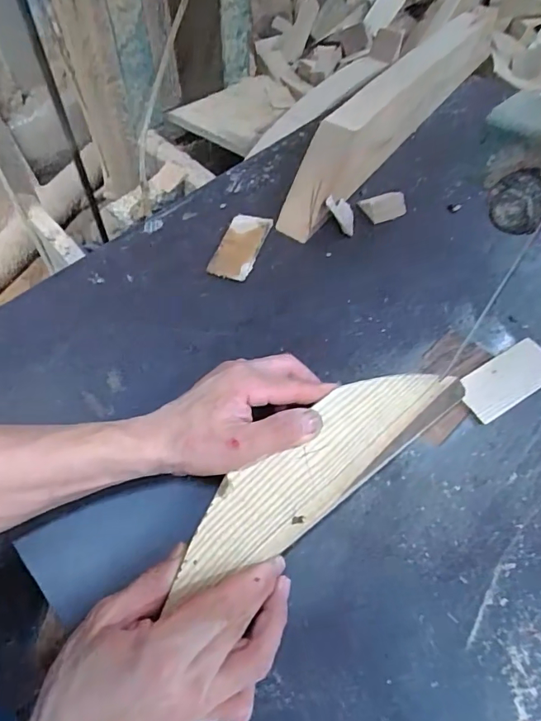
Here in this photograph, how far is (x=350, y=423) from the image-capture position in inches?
13.73

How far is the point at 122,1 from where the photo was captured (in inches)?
23.72

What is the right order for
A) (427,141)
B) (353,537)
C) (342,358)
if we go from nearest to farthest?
(353,537) < (342,358) < (427,141)

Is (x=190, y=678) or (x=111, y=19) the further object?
(x=111, y=19)

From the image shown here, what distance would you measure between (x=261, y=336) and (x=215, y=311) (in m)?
0.052

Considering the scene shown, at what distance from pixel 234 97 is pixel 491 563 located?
0.759 metres

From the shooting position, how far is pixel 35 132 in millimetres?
1434

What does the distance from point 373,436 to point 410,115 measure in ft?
1.420

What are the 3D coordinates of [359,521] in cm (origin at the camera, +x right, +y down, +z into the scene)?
(6.4, 11.6, 35.2)

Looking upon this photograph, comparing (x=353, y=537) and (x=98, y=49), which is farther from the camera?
(x=98, y=49)

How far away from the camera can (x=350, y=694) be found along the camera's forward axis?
299 mm

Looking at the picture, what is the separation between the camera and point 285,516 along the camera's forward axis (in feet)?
1.024

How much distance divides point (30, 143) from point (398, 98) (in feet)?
4.533

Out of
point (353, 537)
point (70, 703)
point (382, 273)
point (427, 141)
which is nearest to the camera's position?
point (70, 703)

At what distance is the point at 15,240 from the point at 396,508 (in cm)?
135.9

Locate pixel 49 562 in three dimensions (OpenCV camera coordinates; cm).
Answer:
(-15.8, 14.4, 33.6)

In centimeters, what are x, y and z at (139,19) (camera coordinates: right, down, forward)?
(-18.4, -47.9, 64.0)

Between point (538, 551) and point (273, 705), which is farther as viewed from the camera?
point (538, 551)

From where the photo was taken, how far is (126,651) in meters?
0.247

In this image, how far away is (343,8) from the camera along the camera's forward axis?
0.874 meters

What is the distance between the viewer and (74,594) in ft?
1.091

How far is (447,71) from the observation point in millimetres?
597

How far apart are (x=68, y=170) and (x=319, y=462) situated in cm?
151.3
